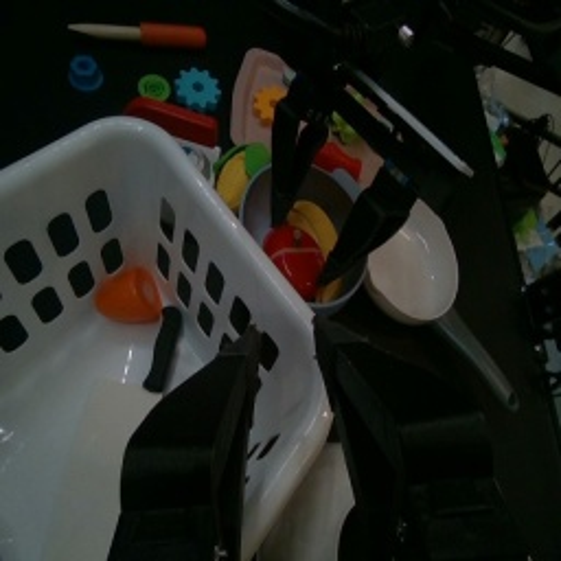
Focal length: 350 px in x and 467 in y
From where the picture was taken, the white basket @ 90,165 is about 0.243 m away.
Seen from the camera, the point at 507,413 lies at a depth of 0.402 m.
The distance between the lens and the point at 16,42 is 0.430 m.
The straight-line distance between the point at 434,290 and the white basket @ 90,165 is 0.371 m.
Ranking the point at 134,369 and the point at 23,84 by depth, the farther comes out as the point at 23,84.
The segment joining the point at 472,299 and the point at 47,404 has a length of 0.486 m.
